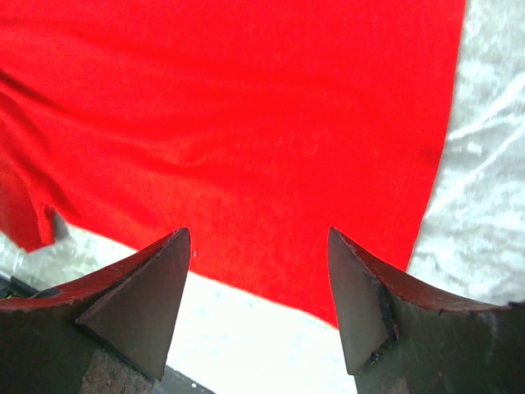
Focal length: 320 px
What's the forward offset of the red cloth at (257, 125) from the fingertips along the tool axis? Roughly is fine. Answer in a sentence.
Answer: Looking down the gripper's axis, the fingertips are behind the red cloth at (257, 125) by 5 in.
